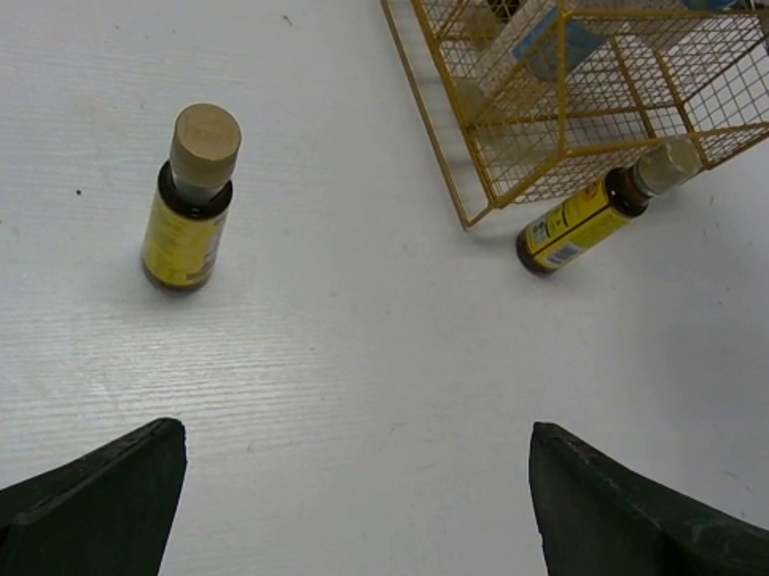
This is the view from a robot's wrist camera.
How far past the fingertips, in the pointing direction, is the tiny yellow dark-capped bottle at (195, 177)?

Approximately 15.6 centimetres.

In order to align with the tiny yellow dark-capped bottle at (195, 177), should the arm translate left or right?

Left.

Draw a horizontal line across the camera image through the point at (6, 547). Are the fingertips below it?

No.

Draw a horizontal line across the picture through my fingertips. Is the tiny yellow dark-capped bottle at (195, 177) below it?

No.

